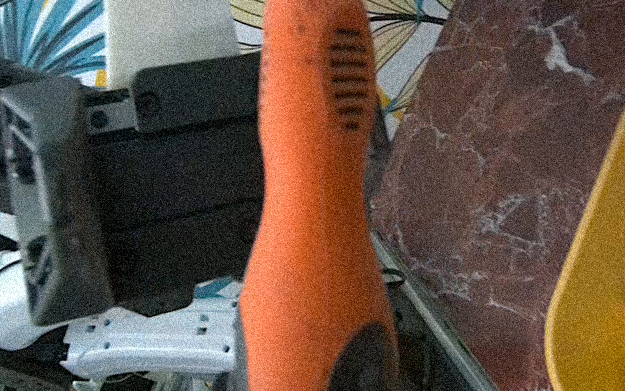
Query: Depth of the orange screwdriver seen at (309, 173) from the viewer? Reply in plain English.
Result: Depth: 3 inches.
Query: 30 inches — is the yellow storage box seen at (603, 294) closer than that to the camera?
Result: Yep.
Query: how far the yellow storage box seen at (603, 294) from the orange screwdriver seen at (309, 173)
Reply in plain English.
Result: approx 12 inches
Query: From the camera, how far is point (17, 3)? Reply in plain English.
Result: Maybe 23 inches.
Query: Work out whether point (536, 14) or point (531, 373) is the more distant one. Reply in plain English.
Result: Point (536, 14) lies farther out.
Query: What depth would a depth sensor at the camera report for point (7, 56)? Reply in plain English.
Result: Depth: 24 inches.
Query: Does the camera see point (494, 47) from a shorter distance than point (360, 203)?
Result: Nope.
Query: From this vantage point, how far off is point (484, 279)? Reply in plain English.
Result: That's 19 inches.
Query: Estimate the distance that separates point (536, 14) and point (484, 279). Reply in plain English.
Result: Looks like 10 inches.
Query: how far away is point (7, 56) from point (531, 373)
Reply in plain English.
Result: Around 25 inches.
